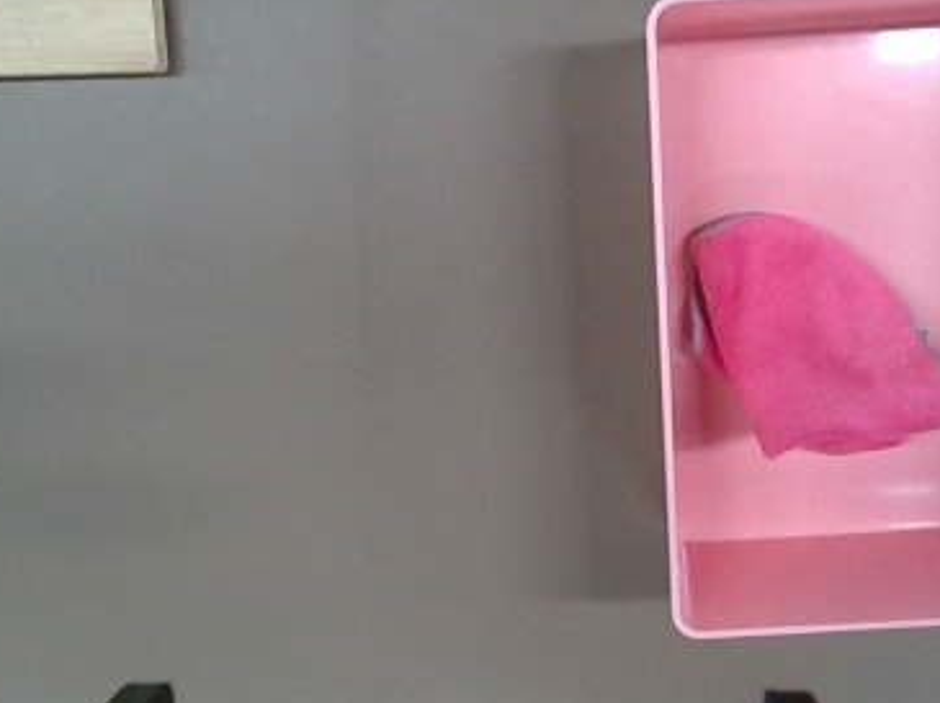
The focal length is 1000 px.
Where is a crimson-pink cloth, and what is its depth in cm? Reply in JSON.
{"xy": [833, 372], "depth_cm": 52.3}
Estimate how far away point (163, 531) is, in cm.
62.1
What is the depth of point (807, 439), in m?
0.52
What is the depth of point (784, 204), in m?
0.57
